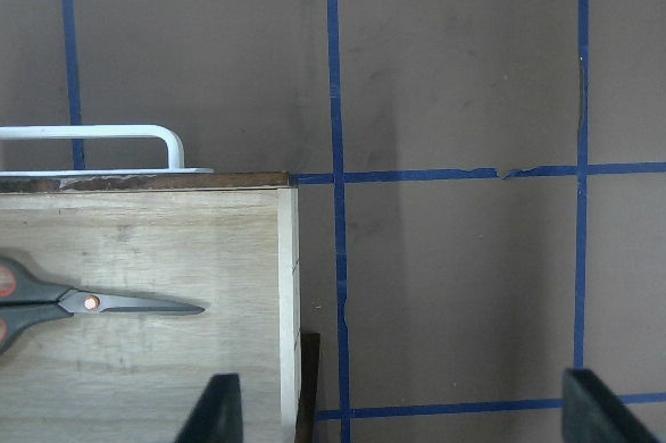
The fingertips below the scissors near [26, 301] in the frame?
Yep.
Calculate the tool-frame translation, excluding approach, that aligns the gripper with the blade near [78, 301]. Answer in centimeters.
To center the blade near [78, 301] on the tool axis, the gripper moves 21.7 centimeters to the left and 4.5 centimeters down.
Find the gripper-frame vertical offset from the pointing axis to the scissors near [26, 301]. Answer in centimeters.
The TCP, moving up or down in gripper coordinates to center on the scissors near [26, 301], needs to go 4.4 centimeters down.
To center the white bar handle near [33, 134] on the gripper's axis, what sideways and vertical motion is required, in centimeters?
It's 24.4 centimeters to the left and 7.7 centimeters up.
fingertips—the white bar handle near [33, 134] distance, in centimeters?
Looks like 33.9 centimeters.
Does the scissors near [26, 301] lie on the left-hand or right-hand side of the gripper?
Left, I think.
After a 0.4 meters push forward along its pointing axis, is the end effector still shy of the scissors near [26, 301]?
Nope.
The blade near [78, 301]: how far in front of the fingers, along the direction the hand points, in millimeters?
It's 222 millimeters.
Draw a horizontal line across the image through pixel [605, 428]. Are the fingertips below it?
Nope.
